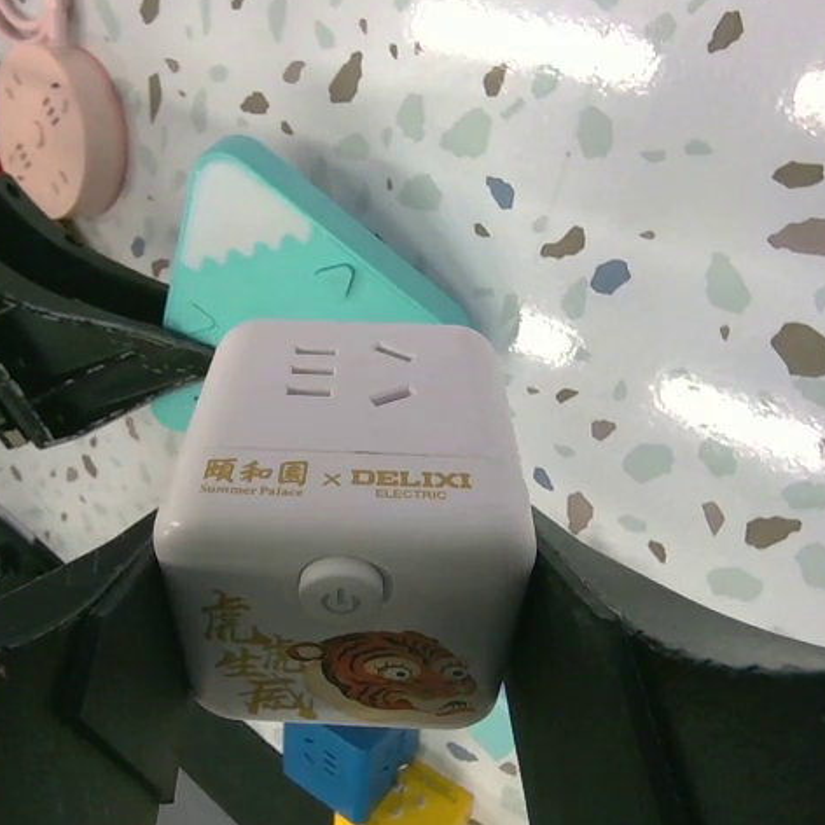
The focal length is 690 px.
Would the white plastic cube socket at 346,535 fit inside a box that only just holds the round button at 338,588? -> no
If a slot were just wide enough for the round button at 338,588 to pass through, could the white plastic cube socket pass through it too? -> no
